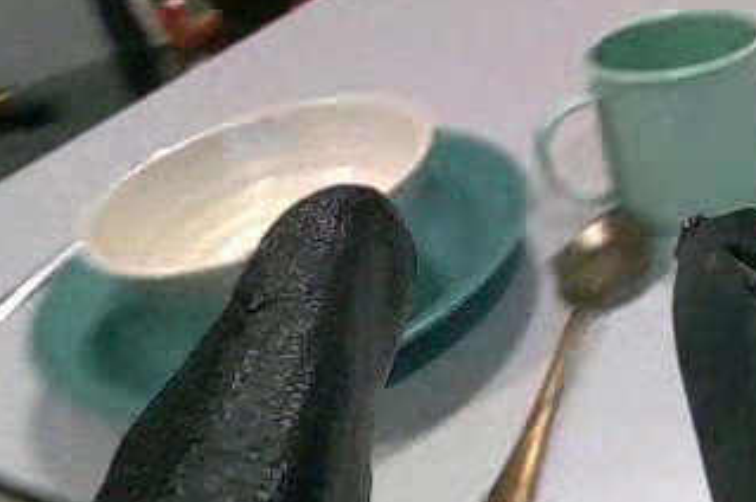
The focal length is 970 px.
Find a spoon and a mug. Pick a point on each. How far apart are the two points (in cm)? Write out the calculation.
Spoon: at (605, 266), depth: about 42.2 cm
Mug: at (678, 79), depth: about 40.2 cm
Difference across the image: about 8.5 cm
Depth difference = 42.2 - 40.2 = 2.0 cm
Distance = sqrt(difference across the image^2 + depth difference^2) = sqrt(8.5^2 + 2.0^2) = 8.7 cm
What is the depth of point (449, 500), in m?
0.335
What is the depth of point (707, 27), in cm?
44.7
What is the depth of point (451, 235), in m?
0.452
